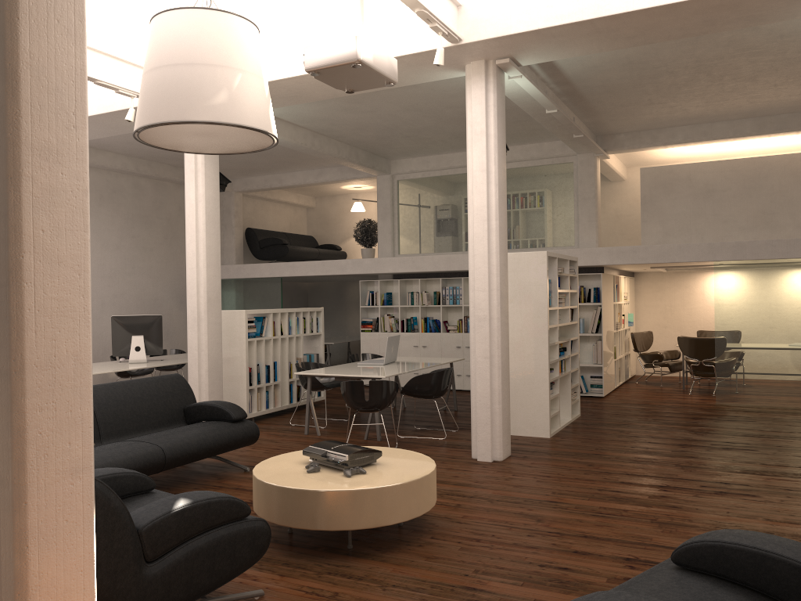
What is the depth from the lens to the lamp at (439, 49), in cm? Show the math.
Edges: (440, 35), (437, 66)
Physical size across the line of sight ~ 34.4 cm
Size in pixels = sqrt((440 - 437)**2 + (66 - 35)**2) = 31 px
Focal length ~ 690 px
Distance from the camera = focal length * physical size / size in pixels = 690 * 34.4 / 31 = 765.7 cm
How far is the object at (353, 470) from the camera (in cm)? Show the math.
Edges: (343, 474), (365, 470)
Physical size across the line of sight ~ 18.8 cm
Size in pixels = sqrt((365 - 343)**2 + (474 - 470)**2) = 22 px
Distance from the camera = focal length * physical size / size in pixels = 690 * 18.8 / 22 = 589.6 cm
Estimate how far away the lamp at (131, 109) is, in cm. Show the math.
Edges: (136, 97), (127, 121)
Physical size across the line of sight ~ 35.3 cm
Size in pixels = sqrt((136 - 127)**2 + (121 - 97)**2) = 26 px
Distance from the camera = focal length * physical size / size in pixels = 690 * 35.3 / 26 = 936.8 cm
